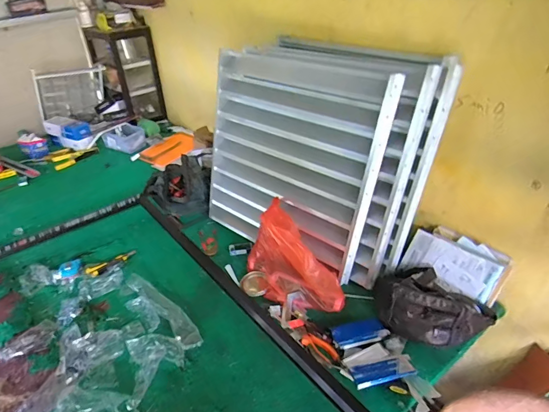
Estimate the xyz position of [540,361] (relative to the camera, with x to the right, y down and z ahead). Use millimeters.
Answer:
(718, 428, 1007)

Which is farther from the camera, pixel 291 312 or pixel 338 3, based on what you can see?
pixel 338 3

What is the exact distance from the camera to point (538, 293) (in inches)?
39.40

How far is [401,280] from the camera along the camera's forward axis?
1.002 meters

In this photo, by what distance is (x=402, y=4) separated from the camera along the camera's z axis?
39.69 inches

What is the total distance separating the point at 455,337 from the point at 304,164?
0.623 meters

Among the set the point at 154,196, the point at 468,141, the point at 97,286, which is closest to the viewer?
the point at 468,141

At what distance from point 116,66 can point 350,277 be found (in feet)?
5.918

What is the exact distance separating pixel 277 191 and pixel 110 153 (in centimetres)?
115.5

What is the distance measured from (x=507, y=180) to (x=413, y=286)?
13.65 inches

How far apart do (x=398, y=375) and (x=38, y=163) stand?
2.014m

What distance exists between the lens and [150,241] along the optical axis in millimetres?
1337

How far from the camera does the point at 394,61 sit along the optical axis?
0.971m

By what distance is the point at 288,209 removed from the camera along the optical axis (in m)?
1.148

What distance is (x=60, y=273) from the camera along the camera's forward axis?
3.695 ft

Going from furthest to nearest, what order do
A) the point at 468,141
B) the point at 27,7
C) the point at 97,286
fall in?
the point at 27,7
the point at 97,286
the point at 468,141

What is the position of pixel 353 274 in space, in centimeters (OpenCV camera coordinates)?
(23.6, 21.4, 110.8)

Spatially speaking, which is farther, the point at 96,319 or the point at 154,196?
the point at 154,196

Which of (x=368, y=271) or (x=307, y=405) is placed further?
(x=368, y=271)

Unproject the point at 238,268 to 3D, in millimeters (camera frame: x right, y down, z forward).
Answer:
(-123, 212, 1186)

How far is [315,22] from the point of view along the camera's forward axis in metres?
1.217

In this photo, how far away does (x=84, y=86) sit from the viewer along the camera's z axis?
2.274 m

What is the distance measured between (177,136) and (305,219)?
1300 millimetres
